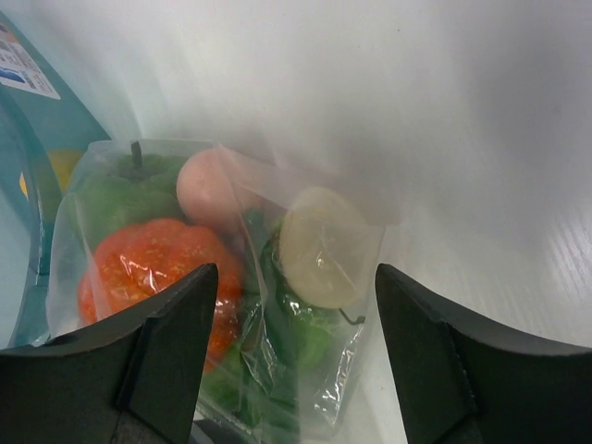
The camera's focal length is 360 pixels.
1. Would an arrow drawn from the gripper pointing away from the green pepper at <132, 193> aim to the right or left?
A) right
B) left
A) right
2. If the bag at <153, 210> were knocked straight sideways toward the farther of the photo's left and right edges, which edge would it head for, left or right?
A) right
B) left
A) right
